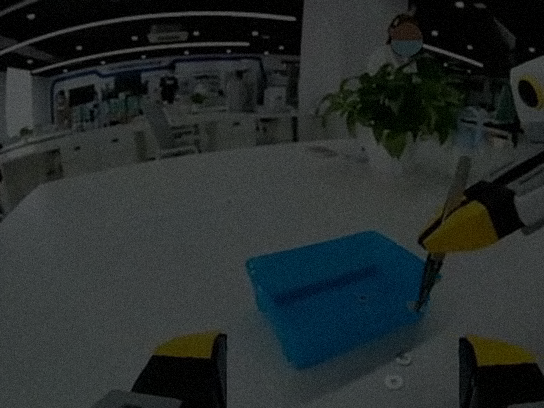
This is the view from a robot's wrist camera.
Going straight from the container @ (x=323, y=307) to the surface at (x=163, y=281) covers 21.1 cm.
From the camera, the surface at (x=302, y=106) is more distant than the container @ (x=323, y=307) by 309.2 cm.
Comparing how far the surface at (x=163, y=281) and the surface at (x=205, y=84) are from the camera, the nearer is the surface at (x=163, y=281).
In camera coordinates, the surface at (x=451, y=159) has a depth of 70.2 cm.
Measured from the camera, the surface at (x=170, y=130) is 208.2 cm away.
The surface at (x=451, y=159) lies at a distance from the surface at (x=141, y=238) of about 78.6 cm.
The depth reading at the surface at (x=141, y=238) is 48.0 cm.
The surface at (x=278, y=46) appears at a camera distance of 469.5 cm.
